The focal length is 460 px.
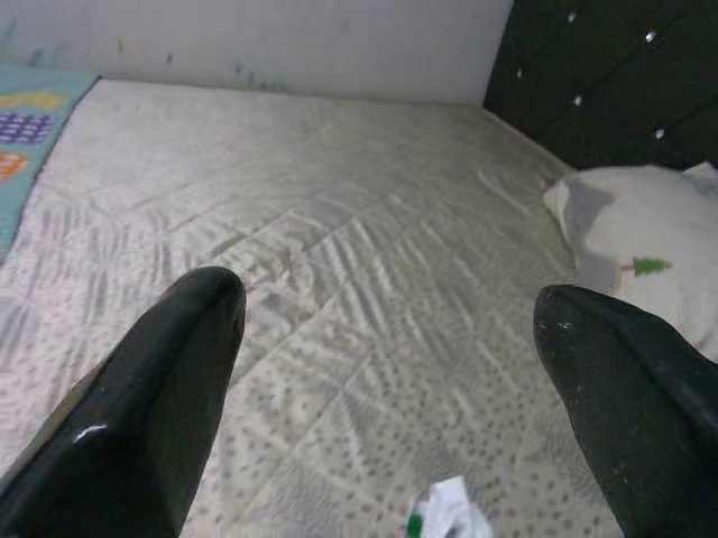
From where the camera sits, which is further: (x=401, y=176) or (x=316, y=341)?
(x=401, y=176)

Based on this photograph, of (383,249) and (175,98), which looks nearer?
(383,249)

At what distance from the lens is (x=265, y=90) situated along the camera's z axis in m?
1.359

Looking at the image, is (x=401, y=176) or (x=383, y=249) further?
(x=401, y=176)

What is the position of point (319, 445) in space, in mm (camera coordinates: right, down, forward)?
(-46, 176, 457)

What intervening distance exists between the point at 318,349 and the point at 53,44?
1148 mm

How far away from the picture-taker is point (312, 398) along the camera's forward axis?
0.502 m

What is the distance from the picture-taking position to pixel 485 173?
113.0cm

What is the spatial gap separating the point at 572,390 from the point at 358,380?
45.9cm

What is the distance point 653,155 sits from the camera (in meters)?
1.045

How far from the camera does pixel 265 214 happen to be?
2.603 ft

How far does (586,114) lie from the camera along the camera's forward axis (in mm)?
1199

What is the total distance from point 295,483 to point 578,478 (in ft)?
0.963

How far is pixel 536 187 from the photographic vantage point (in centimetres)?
111.0

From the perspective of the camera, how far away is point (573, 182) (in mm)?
926

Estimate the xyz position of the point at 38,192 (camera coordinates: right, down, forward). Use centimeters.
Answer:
(-52.9, -12.7, 73.3)

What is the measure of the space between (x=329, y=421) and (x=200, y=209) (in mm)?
460
